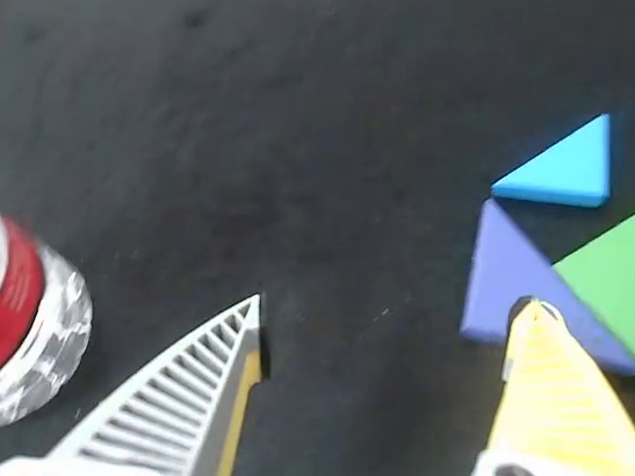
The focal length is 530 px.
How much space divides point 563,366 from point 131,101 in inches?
7.68

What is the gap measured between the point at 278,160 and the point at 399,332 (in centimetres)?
8.0

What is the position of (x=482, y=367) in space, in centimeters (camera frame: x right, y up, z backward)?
(4.9, -3.8, -16.2)

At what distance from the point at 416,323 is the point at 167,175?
0.11 m

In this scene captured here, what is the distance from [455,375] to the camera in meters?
0.16

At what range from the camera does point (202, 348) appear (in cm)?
10.6

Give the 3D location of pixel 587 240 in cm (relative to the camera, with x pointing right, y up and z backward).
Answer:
(8.6, -0.1, -17.4)

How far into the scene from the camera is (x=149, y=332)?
0.587ft

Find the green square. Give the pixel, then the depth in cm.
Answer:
[618, 283], 15.7 cm

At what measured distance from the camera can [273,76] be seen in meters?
0.22

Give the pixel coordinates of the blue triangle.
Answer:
(565, 168)

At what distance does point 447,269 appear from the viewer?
6.94 inches

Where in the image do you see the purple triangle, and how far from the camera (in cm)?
(502, 283), 16.1 cm

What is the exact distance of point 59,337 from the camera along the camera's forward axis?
15.6cm

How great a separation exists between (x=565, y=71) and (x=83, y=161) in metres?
0.19

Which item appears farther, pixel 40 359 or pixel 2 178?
pixel 2 178

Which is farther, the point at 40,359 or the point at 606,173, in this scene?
the point at 606,173

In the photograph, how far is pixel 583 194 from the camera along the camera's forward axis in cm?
17.3

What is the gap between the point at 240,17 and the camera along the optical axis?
24.0 centimetres
